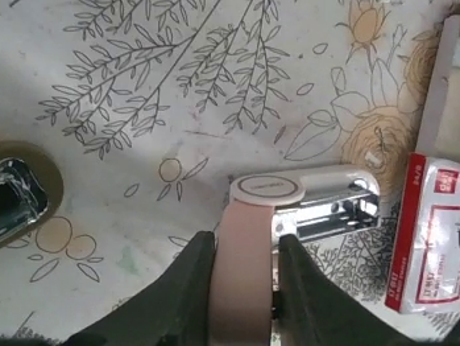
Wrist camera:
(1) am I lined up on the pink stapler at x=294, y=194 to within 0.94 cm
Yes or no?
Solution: no
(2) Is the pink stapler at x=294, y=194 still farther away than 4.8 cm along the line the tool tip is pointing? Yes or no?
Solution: no
